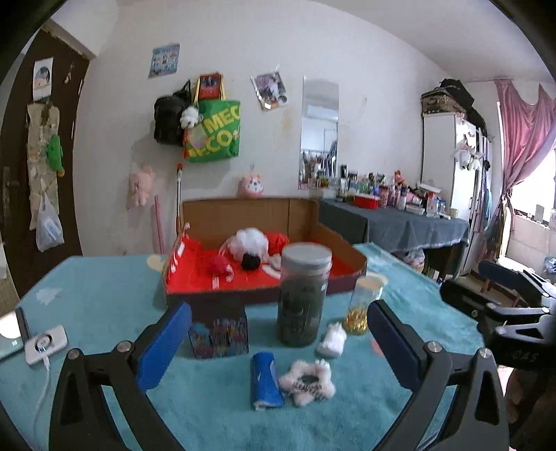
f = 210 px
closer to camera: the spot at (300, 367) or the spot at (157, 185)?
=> spot at (300, 367)
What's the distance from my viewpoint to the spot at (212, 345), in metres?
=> 0.22
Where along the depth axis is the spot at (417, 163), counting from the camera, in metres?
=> 1.69
